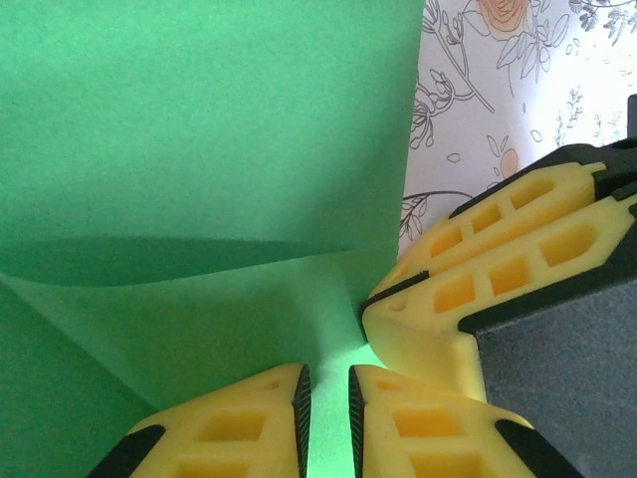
Can you tell me which is farther away, the spot at 24,421 or the spot at 380,35?

The spot at 380,35.

Depth of the sheet at 199,129 from the viewer, in inches?

3.0 inches.

Estimate depth: the spot at 54,97. Report lengths in inches.

2.4 inches.

Would you say the spot at 438,348 is behind the spot at 491,150, depth-wise, from the camera's view?

Nope.

Which one's nearer, the spot at 546,65 or the spot at 217,39?

The spot at 217,39.

How far is the spot at 491,150 from the sheet at 199,129, in inches?

4.2 inches.

The spot at 380,35 from the spot at 54,97, distance, in inches?

3.1 inches.

